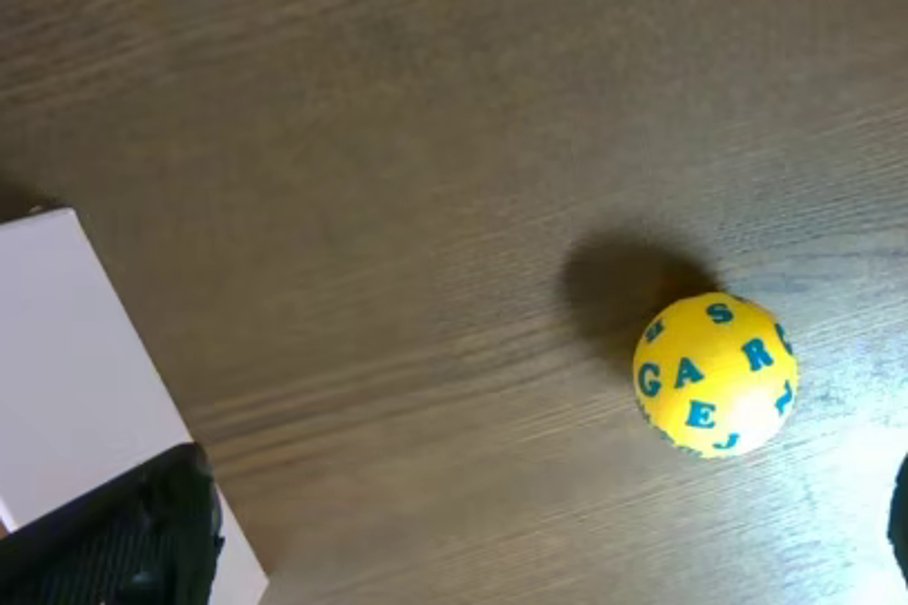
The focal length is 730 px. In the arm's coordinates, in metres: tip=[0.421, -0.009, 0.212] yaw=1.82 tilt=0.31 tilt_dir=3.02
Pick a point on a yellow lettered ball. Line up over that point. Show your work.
Yellow lettered ball: pixel (717, 367)
Spot straight below the gripper: (507, 231)
Gap right in the image ≈ 0.074 m
Gap up in the image ≈ -0.043 m
Image right, in the arm's axes = (cos(yaw), sin(yaw)) = (cos(1.82), sin(1.82)) = (-0.247, 0.969)
Image up, in the arm's axes = (-sin(yaw), cos(yaw)) = (-0.969, -0.247)
Move = gap right × image right + gap up × image up = 0.074 × (-0.247, 0.969) + (-0.043) × (-0.969, -0.247) = (0.023, 0.082) m
Target = tip + move = (0.421, -0.009) + (0.023, 0.082) = (0.444, 0.073) m
Length of the move = √(0.023² + 0.082²) = 0.085 m
Lined up before the move (within 0.02 m)? 0.085 ≥ 0.02, so no
